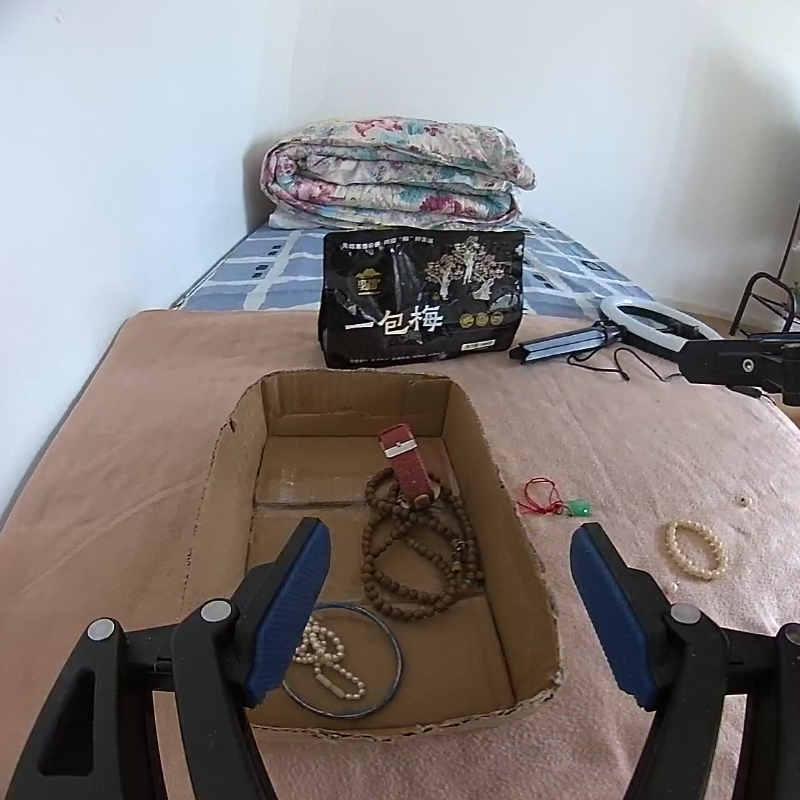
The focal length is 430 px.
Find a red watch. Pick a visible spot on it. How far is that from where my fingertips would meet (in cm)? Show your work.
Where the fingertips would meet: at (445, 527), depth ~ 13.1 cm
Red watch: at (396, 441), depth ~ 26.8 cm
Ahead = object depth - fingertip depth = 26.8 - 13.1 = 13.7 cm
Right of the fingertips ~ -3.1 cm
Down from the fingertips ~ -1.9 cm
Total distance = sqrt(ahead**2 + right**2 + down**2) = sqrt(13.7**2 + (-3.1)**2 + (-1.9)**2) = 14.2 cm
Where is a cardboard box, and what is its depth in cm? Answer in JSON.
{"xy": [297, 450], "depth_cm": 33.4}
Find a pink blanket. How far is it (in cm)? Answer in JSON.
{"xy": [94, 541], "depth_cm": 22.5}
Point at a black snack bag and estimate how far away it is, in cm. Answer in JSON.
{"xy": [404, 294], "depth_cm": 44.0}
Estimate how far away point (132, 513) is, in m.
0.25
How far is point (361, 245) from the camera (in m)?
0.40
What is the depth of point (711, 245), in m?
1.70
